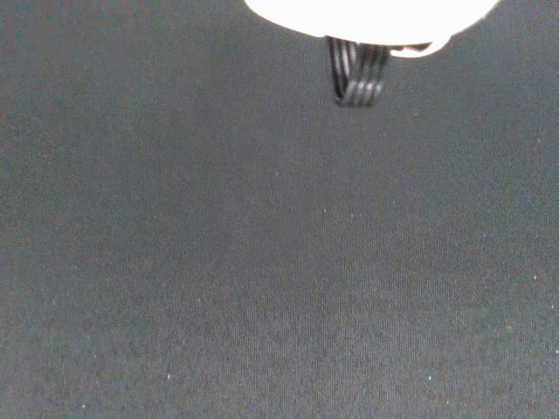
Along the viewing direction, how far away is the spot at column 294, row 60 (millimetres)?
243

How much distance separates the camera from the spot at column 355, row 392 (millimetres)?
235

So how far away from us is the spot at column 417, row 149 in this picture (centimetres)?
23.7

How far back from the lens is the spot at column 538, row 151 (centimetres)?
23.3

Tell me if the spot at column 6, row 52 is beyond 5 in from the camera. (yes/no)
Yes.

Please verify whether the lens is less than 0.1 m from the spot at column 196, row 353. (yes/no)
No.

